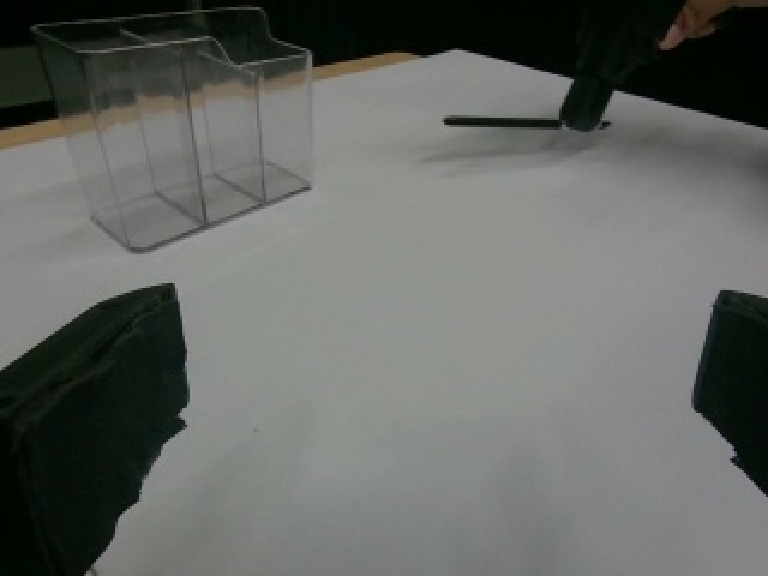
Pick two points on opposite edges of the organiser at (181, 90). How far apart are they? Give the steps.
True size ≈ 13.5 cm
Opposite edges: (70, 144), (311, 69)
Size in the image = √((311 − 70)² + (144 − 69)²) = 252 px
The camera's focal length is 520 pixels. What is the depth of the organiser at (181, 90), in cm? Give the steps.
Depth = focal length × true size ÷ size in the image = 520 × 13.5 ÷ 252 = 27.9 cm
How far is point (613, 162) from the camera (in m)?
0.430
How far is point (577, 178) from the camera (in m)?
0.399
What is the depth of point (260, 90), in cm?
28.6
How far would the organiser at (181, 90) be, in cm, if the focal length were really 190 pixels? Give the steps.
Depth = focal length × true size ÷ size in the image = 190 × 13.5 ÷ 252 = 10.2 cm
